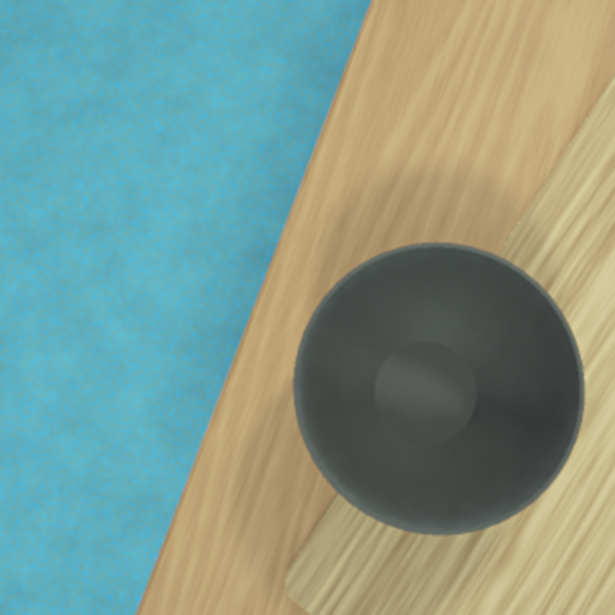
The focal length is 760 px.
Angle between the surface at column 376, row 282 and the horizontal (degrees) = 72
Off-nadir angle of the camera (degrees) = 10
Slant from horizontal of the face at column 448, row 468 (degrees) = 44
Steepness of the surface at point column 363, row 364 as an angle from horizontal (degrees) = 40
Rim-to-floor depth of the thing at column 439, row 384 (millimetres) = 49
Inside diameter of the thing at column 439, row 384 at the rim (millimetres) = 91
